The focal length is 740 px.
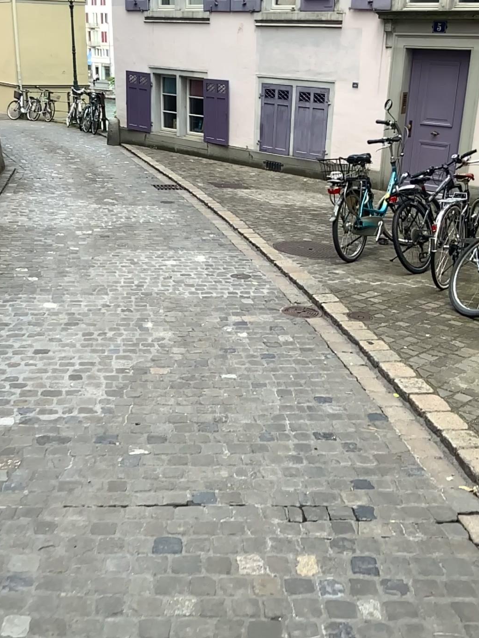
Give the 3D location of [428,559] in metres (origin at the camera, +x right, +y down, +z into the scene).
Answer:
(0.65, 0.83, 2.55)

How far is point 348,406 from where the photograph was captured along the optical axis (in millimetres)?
3805

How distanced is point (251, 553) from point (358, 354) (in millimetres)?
2183

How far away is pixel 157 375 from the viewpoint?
13.3ft

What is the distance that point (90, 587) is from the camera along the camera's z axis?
2310mm

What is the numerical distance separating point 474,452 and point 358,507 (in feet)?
2.36

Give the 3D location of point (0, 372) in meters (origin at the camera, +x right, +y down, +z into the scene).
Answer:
(-1.27, 0.28, 3.94)

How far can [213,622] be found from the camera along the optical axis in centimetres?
219

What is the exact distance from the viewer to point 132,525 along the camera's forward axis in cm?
266

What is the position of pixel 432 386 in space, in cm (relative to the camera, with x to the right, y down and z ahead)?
(105, 37, 403)

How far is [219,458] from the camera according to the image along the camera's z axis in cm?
319

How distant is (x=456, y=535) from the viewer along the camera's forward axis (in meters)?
2.70

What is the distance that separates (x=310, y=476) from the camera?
309cm

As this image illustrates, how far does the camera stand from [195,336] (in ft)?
15.4
